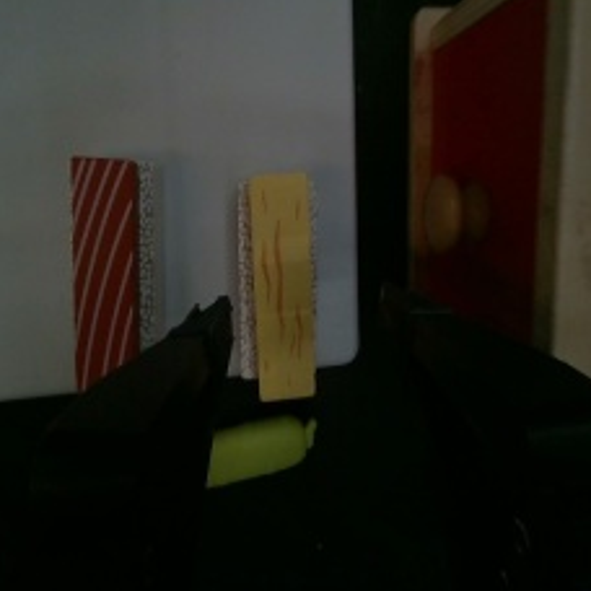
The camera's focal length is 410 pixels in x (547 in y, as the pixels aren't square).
A lid slides in horizontally and hides the red-striped block at <104, 190> only after hiding the yellow block at <281, 234>. From which side of the image does it enter: right or left?
[A] right
[B] left
Answer: A
To carry the yellow block at <281, 234> over to the red-striped block at <104, 190>, should the arm head toward the left side of the frame?
[A] no
[B] yes
Answer: B
